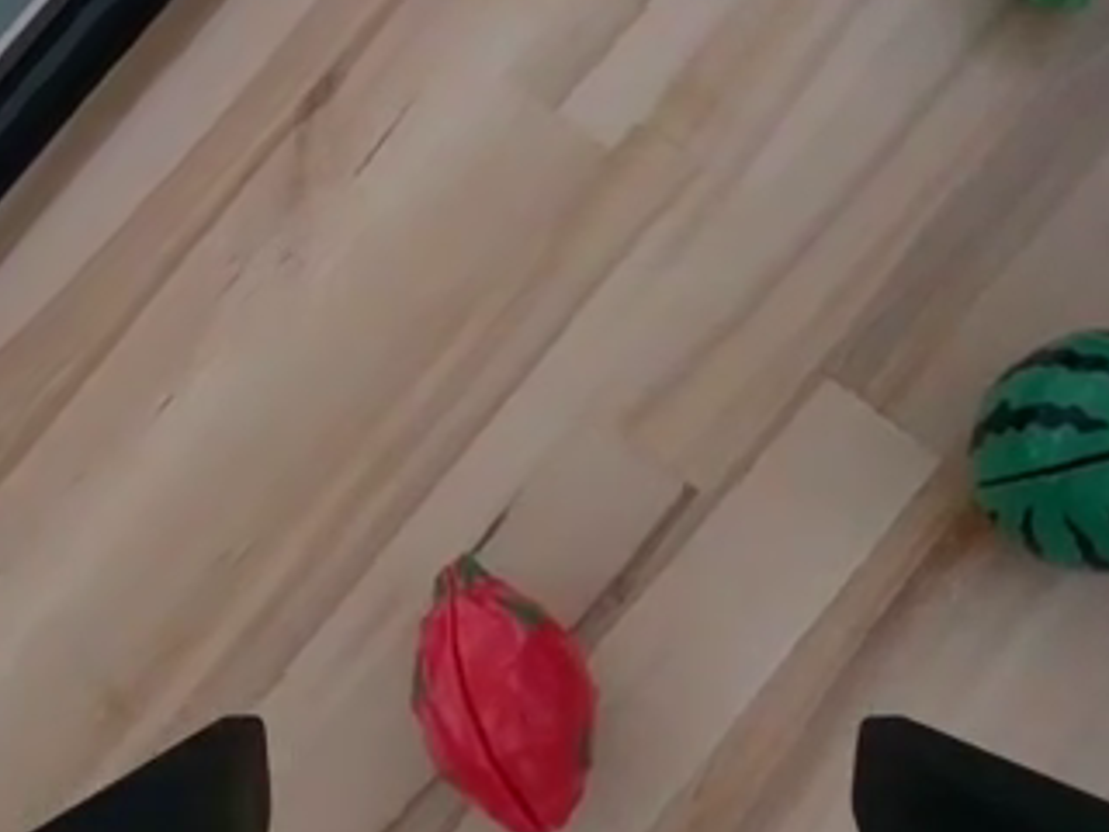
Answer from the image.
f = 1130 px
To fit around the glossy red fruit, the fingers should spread 0.047 m.
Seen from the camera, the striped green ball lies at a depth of 0.272 m.
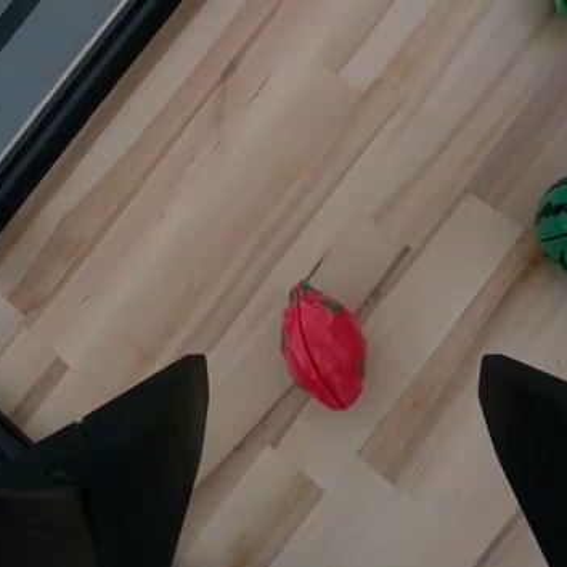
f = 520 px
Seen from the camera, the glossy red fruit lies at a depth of 0.291 m.
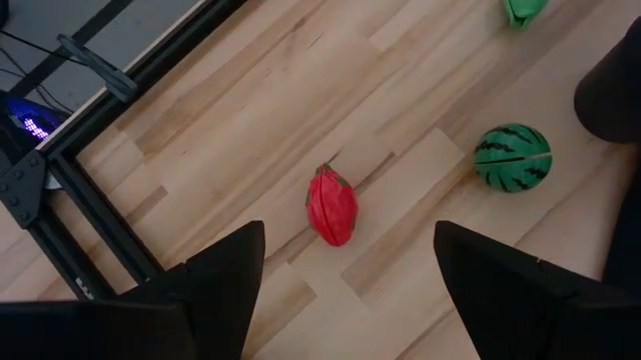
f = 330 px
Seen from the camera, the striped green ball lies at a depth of 0.272 m.
